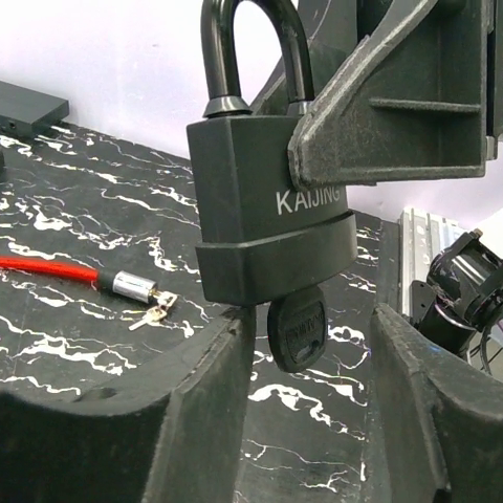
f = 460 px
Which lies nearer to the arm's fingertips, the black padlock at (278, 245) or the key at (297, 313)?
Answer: the key
